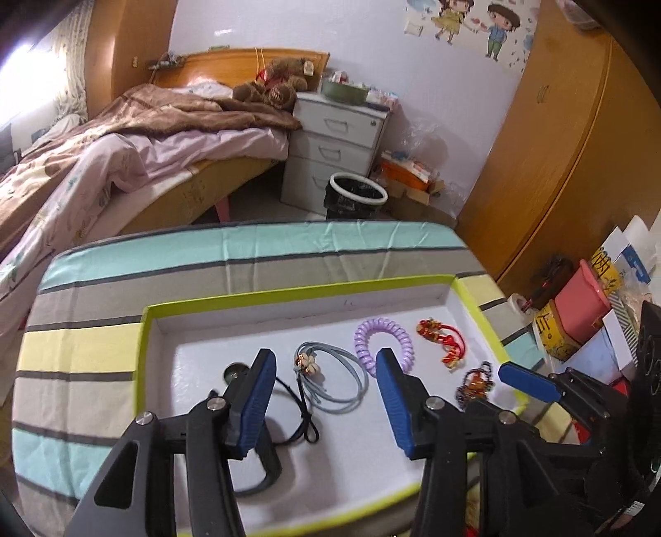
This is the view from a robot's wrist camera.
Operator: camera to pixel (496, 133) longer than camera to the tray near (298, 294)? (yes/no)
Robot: Yes.
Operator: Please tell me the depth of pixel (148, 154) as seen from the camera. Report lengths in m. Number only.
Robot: 0.482
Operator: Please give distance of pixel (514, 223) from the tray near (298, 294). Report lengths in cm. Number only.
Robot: 95.0
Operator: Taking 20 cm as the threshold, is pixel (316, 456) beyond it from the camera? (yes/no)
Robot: No.
